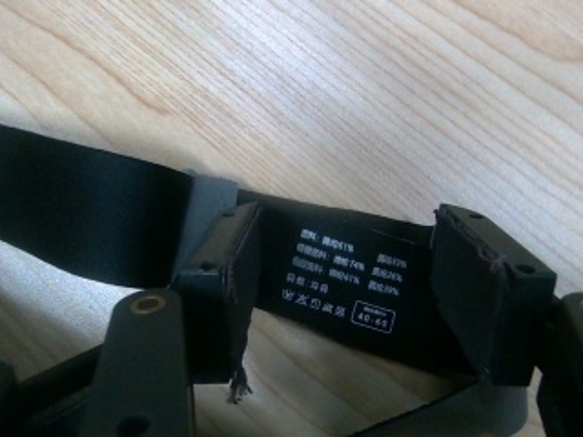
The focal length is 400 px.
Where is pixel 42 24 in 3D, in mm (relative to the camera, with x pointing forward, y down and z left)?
(122, -59, 75)

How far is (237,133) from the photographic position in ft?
0.383

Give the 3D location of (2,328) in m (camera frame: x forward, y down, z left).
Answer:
(0.111, 0.030, 0.079)

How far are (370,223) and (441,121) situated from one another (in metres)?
0.038

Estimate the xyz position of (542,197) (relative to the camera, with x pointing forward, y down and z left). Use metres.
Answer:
(0.113, -0.006, -0.074)

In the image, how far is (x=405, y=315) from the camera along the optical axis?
9.1 centimetres

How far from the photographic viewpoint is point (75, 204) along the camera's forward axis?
4.34 inches

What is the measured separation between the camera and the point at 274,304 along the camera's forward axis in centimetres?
10.2

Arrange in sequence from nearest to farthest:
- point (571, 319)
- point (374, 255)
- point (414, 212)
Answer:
point (571, 319) → point (374, 255) → point (414, 212)

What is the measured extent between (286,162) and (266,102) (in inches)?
0.75

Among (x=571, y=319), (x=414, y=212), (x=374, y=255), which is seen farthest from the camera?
(x=414, y=212)

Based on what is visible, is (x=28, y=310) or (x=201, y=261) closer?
(x=201, y=261)

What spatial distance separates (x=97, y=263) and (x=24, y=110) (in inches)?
2.02

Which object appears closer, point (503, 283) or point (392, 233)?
point (503, 283)

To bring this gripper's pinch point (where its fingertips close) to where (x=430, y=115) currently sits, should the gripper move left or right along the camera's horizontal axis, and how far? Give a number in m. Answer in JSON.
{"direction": "right", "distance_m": 0.028}

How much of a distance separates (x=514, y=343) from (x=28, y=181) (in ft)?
0.409

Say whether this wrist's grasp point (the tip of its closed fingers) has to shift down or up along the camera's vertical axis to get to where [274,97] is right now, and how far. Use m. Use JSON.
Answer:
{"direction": "up", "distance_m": 0.042}

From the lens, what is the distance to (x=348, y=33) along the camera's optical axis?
0.119 m

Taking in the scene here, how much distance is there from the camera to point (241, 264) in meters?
0.077

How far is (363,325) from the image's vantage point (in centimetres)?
10.6

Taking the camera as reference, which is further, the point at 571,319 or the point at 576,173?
the point at 576,173

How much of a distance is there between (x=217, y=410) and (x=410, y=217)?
0.248 feet

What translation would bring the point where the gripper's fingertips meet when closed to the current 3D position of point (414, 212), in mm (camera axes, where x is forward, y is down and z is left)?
(1, -8, -22)

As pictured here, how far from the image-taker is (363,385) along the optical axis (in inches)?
4.25

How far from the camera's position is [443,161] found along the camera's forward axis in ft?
0.376

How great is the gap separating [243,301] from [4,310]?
3.06 inches

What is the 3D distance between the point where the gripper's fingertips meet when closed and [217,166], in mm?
41
